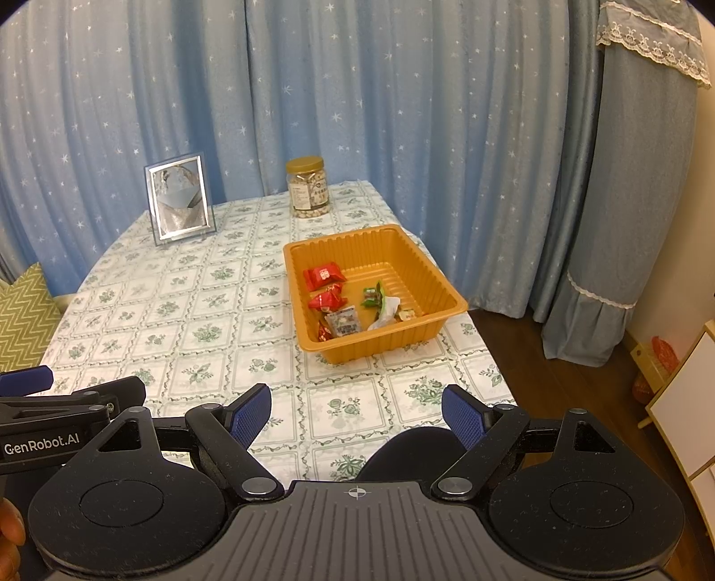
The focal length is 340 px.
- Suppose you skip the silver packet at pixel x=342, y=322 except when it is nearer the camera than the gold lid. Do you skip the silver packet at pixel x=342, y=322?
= no
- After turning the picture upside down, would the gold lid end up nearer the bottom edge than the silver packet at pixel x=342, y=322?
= yes
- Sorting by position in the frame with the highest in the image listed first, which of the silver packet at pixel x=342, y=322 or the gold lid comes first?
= the gold lid
